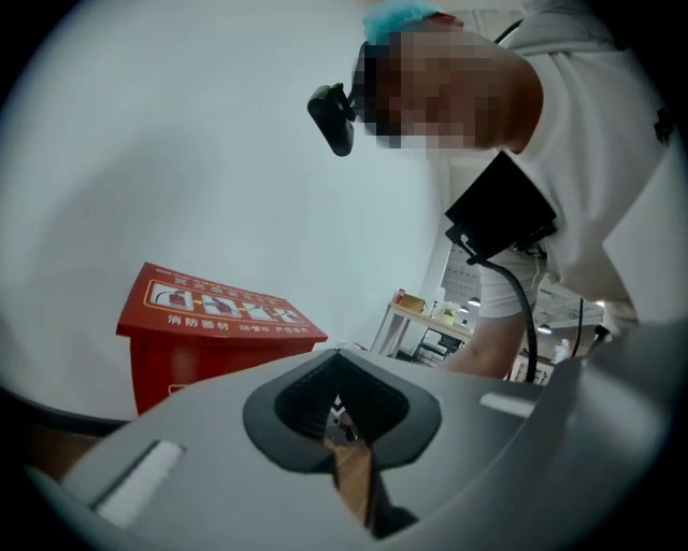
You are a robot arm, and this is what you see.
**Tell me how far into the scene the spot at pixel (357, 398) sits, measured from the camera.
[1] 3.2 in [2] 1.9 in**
1

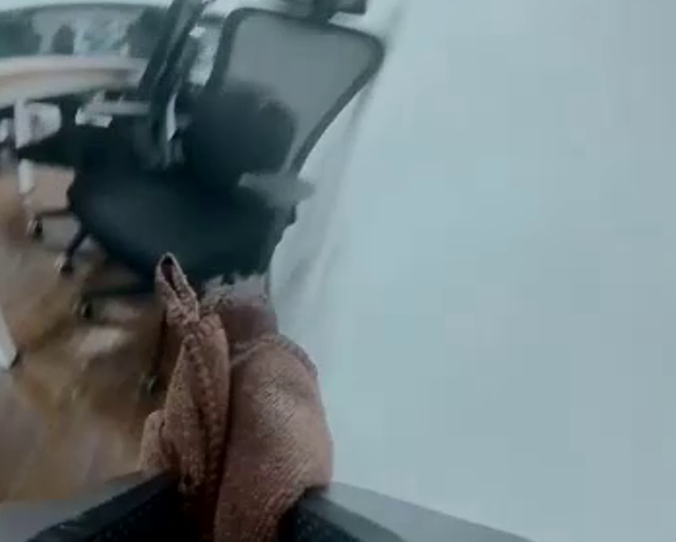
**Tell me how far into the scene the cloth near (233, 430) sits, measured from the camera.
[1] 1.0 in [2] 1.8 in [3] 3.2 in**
3

